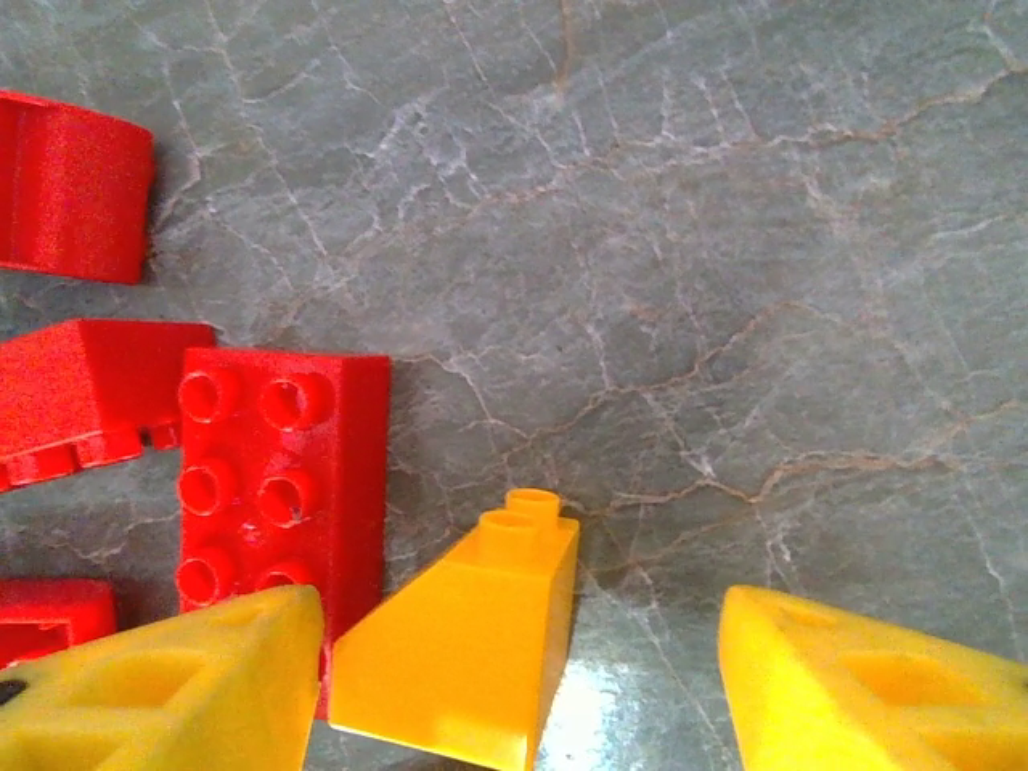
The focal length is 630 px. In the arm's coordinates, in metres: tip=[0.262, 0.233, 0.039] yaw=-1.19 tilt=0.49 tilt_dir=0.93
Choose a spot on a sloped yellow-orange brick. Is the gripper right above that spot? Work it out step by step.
Sloped yellow-orange brick: pixel (458, 643)
Where the gripper would land: (523, 616)
Offset right in the image ≈ -0.008 m
Offset up in the image ≈ -0.001 m
Image right, in the arm's axes = (cos(yaw), sin(yaw)) = (cos(-1.19), sin(-1.19)) = (0.372, -0.928)
Image up, in the arm's axes = (-sin(yaw), cos(yaw)) = (0.928, 0.372)
Move = offset right × image right + offset up × image up = -0.008 × (0.372, -0.928) + (-0.001) × (0.928, 0.372) = (-0.004, 0.007) m
Target = tip + move = (0.262, 0.233) + (-0.004, 0.007) = (0.258, 0.240) m
Distance to move = √((-0.004)² + 0.007²) = 0.008 m
Lined up (within 0.02 m)? 0.008 < 0.02, so yes
